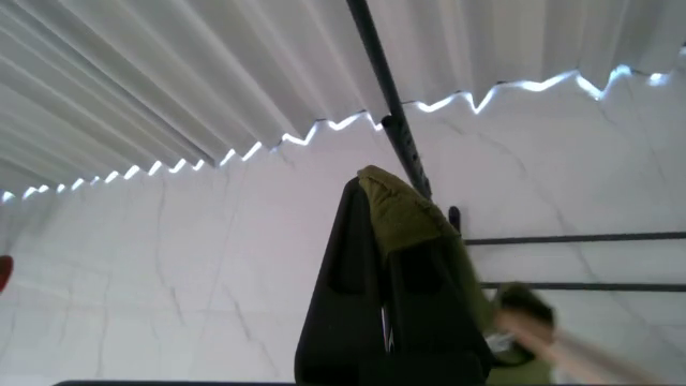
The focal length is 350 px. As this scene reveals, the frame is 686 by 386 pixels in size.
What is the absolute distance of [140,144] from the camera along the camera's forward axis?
5.937 feet

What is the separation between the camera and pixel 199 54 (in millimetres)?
1312

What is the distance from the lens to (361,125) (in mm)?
1590

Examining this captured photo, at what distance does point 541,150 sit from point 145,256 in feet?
6.112

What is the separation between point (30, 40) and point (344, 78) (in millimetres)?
1157

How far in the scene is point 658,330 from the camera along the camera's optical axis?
886 millimetres

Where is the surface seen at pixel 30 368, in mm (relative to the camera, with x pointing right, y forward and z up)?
(-1528, 1698, -846)

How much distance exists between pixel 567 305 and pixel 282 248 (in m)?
1.021

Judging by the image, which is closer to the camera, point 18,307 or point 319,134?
point 319,134

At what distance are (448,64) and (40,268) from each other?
2504mm

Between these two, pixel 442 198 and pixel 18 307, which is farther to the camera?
pixel 18 307

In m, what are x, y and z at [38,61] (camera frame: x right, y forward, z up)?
(-1.191, 1.349, 0.527)

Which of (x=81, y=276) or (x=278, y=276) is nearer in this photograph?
(x=278, y=276)

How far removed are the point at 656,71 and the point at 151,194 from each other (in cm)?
231.7

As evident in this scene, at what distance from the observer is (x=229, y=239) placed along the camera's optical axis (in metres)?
1.607

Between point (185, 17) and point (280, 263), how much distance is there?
97.2 cm

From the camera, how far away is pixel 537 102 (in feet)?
4.280

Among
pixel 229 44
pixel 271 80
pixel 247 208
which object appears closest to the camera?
pixel 229 44

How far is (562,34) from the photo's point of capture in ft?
3.744

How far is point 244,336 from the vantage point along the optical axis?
52.51 inches

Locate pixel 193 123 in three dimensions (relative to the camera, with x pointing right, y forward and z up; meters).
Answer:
(-0.702, 1.637, 0.340)

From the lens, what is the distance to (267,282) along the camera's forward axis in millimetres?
1426

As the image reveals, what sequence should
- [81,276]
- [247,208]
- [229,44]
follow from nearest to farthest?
[229,44] < [247,208] < [81,276]
